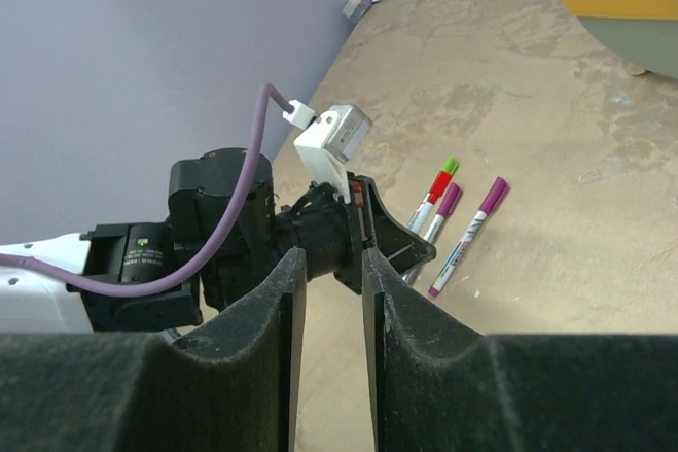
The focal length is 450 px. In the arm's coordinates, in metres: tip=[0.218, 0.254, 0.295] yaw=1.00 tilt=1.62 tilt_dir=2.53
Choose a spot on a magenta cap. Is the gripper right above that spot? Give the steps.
Magenta cap: pixel (501, 186)
Going straight down, the gripper lands at: (587, 439)
Offset right in the image: about 0.006 m (measured in the arm's xy plane; from this camera angle, the point appears left of the landing spot)
Offset up in the image: about 0.235 m
Image right, in the arm's axes = (cos(yaw), sin(yaw)) = (cos(1.00), sin(1.00)) = (0.540, 0.841)
Image up, in the arm's axes = (-sin(yaw), cos(yaw)) = (-0.841, 0.540)
Move = offset right * image right + offset up * image up = 0.006 * (0.540, 0.841) + 0.235 * (-0.841, 0.540) = (-0.194, 0.132) m
Target = tip + move = (0.218, 0.254) + (-0.194, 0.132) = (0.024, 0.386) m
Distance to move = sqrt((-0.194)^2 + 0.132^2) = 0.235 m
Lined up (within 0.02 m)? 0.235 >= 0.02, so no
